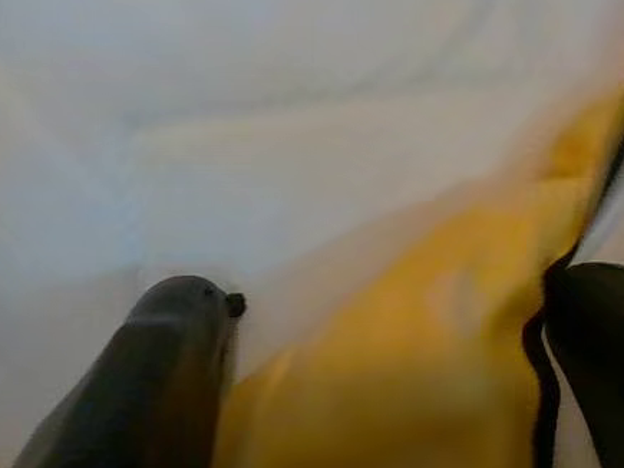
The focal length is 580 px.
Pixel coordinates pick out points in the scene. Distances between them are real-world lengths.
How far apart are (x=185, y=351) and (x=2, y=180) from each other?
4.8 cm

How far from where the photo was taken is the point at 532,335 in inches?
3.47

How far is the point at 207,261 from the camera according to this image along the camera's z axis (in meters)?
0.10

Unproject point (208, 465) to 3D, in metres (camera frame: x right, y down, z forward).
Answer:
(-0.013, 0.030, 0.075)

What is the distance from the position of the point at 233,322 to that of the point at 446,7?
0.07 meters

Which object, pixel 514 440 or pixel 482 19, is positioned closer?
pixel 514 440

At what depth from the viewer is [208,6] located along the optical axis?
0.10 m

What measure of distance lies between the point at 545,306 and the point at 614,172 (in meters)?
0.03

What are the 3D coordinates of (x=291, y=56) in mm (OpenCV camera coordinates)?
(-3, -31, 104)

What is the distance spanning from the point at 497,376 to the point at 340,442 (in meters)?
0.03

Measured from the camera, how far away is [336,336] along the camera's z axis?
0.296ft

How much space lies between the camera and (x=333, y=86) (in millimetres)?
104

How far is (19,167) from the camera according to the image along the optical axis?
0.321 feet

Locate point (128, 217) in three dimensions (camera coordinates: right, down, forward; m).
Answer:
(-0.032, -0.003, 0.104)

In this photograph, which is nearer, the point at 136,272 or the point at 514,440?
the point at 514,440

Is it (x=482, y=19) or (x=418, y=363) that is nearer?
(x=418, y=363)

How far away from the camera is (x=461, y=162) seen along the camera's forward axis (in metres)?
0.10

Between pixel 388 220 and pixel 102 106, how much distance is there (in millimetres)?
52

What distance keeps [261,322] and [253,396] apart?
14 millimetres

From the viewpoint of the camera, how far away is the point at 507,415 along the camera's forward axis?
8.5 cm

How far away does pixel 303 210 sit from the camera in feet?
0.34
